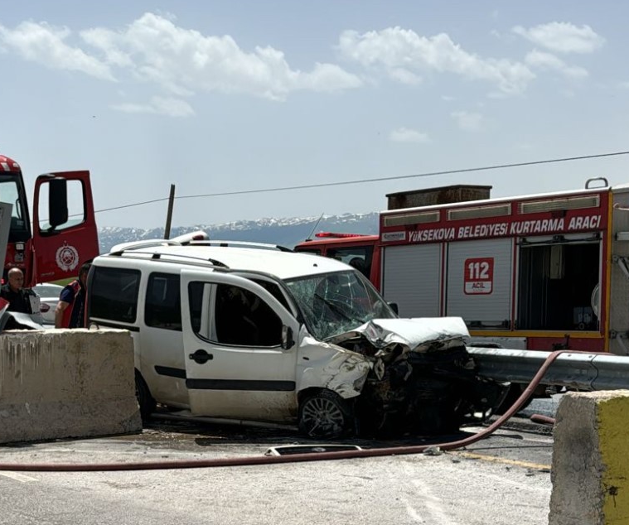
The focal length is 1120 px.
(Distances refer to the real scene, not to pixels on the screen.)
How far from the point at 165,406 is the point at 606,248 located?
5.63 meters

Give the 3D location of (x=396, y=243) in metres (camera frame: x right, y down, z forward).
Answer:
(1.21, -0.28, 16.88)

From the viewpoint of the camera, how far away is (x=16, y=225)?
16.1 meters

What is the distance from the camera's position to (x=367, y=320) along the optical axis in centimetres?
1149

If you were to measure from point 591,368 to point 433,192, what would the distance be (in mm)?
6553

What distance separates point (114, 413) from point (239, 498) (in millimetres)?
3538

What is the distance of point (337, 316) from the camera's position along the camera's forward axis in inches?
443

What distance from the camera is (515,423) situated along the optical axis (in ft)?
37.6

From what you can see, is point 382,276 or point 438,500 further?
point 382,276

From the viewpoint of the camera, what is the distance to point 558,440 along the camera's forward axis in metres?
5.03

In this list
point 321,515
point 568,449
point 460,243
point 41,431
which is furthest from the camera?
point 460,243

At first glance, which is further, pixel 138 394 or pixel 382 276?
pixel 382 276

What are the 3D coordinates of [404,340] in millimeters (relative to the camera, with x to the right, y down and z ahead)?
(824, 719, 10336)

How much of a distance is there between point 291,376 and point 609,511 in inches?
242

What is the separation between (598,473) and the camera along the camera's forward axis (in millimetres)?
4786

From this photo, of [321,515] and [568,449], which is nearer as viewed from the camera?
[568,449]

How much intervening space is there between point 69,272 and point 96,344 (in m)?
5.70

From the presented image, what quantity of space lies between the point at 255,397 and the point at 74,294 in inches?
172

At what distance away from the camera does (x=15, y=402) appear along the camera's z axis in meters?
10.3

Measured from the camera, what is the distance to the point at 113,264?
12.6m

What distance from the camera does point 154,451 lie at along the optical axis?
991 centimetres

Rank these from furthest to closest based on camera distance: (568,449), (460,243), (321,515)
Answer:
1. (460,243)
2. (321,515)
3. (568,449)

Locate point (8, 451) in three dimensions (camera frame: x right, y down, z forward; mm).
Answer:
(-2719, 1681, 9785)
